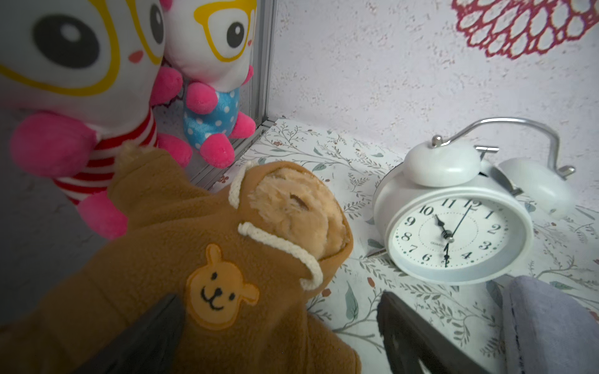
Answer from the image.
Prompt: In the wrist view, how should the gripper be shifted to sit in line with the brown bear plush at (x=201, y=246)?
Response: 1.8 in left and 0.4 in up

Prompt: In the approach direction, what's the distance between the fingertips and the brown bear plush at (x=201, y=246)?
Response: 0.9 in

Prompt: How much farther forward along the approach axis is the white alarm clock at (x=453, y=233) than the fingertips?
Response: 3.0 in

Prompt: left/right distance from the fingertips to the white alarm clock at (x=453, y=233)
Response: 5.5 in right

